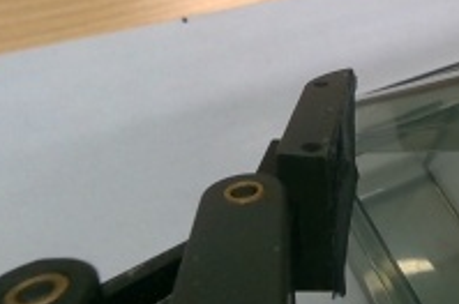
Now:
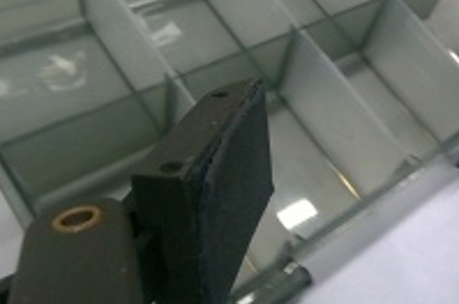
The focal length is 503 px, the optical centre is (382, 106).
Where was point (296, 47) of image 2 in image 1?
out of view
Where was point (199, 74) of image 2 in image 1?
out of view
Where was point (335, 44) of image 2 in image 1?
out of view
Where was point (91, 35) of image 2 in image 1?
[430, 184]
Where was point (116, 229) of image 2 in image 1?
on the gripper
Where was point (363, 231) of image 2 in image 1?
out of view
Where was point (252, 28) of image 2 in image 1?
out of view
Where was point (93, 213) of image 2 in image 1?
on the gripper
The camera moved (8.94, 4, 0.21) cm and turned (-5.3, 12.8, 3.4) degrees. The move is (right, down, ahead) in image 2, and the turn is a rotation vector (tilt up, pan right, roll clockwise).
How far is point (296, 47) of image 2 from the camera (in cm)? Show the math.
Same point in image 1: out of view, so can't triangulate
Depth by eye ≈ 18.7 cm
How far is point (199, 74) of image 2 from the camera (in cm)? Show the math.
Same point in image 1: out of view, so can't triangulate
Depth by eye ≈ 16.0 cm
